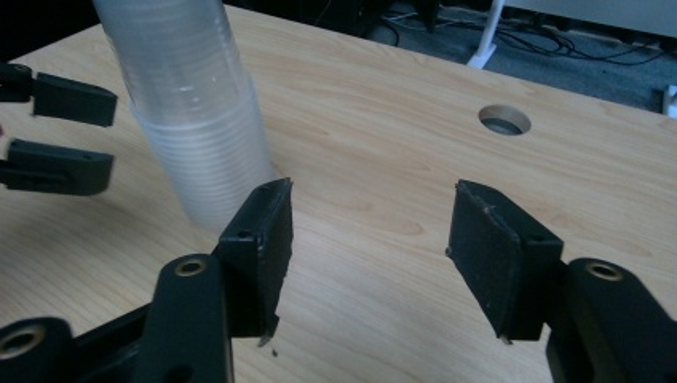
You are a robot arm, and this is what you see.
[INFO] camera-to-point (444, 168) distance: 12 inches.
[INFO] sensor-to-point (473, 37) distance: 69 inches.
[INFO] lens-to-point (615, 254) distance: 9 inches.
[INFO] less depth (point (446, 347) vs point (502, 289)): Point (502, 289).
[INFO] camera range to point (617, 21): 50 inches.
